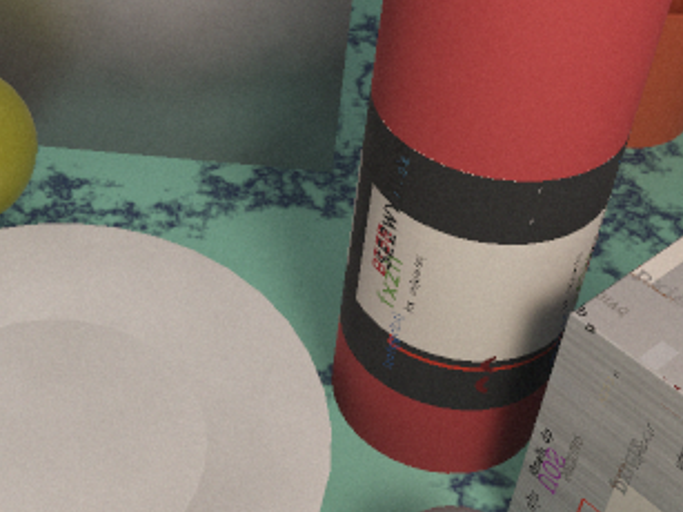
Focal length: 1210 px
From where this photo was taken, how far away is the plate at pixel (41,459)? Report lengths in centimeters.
~48.4 centimeters

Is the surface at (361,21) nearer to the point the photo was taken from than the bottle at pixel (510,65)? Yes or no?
no

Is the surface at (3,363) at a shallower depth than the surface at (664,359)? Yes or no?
no

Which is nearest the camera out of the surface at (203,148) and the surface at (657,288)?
the surface at (657,288)

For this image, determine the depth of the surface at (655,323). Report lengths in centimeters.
~41.1 centimeters

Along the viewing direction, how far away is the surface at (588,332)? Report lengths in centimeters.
~40.9 centimeters

